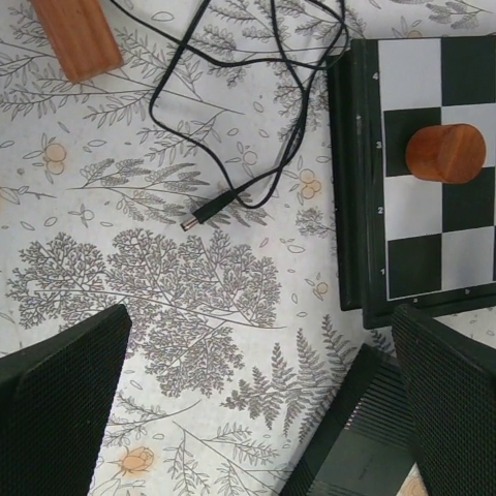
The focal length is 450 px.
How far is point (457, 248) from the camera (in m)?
0.263
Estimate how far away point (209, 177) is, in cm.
25.8
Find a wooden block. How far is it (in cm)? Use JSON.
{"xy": [91, 31], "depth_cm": 21.7}
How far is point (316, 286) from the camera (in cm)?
28.7
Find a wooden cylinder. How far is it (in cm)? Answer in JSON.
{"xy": [444, 147], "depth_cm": 21.5}
